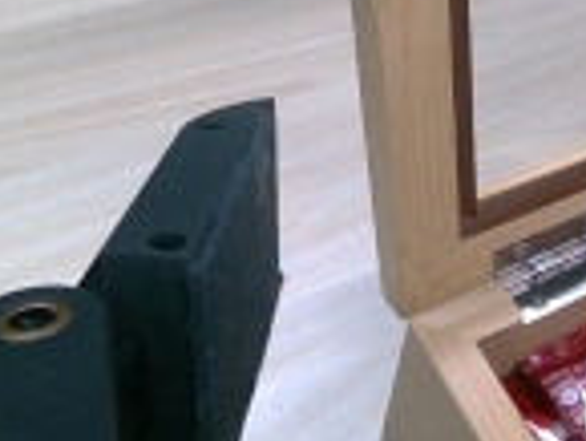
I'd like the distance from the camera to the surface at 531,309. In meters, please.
0.221 meters
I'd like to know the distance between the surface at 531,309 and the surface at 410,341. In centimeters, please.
3.2 centimeters
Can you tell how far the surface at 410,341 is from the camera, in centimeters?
22.2 centimeters
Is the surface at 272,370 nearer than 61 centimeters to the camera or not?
yep
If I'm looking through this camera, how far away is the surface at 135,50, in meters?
0.376 meters
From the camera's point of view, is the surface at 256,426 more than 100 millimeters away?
yep
